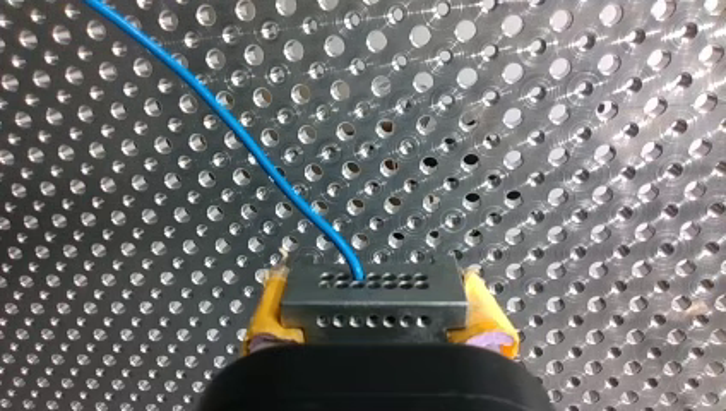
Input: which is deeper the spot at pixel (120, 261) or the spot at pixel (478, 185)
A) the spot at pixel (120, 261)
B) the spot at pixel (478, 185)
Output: A
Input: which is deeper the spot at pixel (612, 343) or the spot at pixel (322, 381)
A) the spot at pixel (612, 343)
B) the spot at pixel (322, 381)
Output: A
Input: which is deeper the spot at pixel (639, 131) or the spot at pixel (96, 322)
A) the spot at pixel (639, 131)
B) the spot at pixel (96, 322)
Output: B
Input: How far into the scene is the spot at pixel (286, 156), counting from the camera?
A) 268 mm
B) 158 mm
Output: A
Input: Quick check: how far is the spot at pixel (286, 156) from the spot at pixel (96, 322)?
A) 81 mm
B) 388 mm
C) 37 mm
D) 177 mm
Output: D
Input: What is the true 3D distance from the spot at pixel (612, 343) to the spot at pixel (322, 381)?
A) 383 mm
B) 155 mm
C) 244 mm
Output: C
